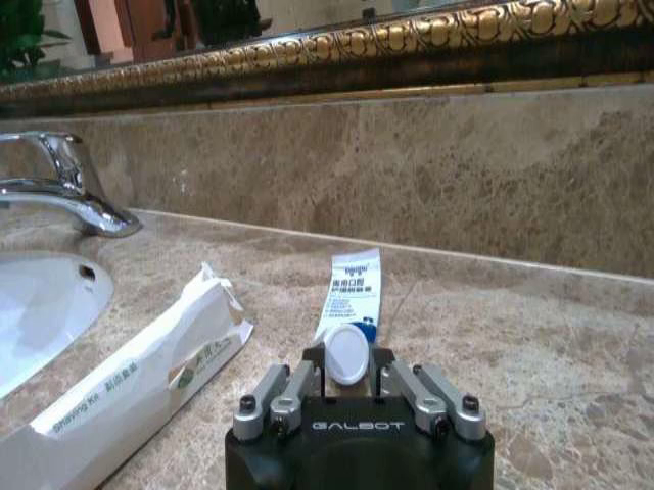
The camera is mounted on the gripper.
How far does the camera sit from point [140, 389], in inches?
I'd say 7.9 inches.

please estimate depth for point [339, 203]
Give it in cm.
Estimated at 39.9 centimetres.

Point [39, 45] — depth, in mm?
It's 953 millimetres away.

